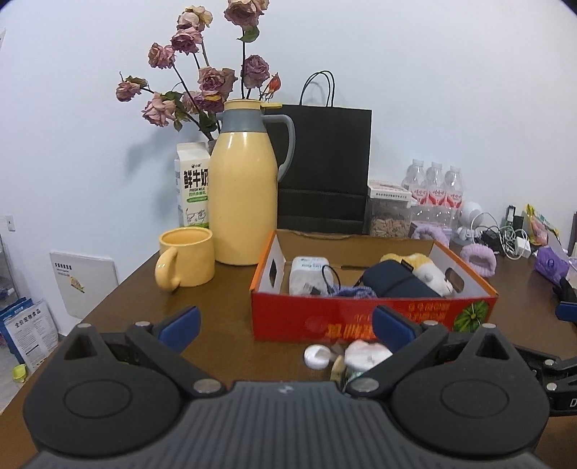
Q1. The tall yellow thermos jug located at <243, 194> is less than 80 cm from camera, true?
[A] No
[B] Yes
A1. B

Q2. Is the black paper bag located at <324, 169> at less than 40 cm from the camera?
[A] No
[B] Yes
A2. A

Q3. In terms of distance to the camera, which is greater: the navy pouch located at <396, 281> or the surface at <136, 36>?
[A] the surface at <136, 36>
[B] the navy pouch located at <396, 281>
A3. A

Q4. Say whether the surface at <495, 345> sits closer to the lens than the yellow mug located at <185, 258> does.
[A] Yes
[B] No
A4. A

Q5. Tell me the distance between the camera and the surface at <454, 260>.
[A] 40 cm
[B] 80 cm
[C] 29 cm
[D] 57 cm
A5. A

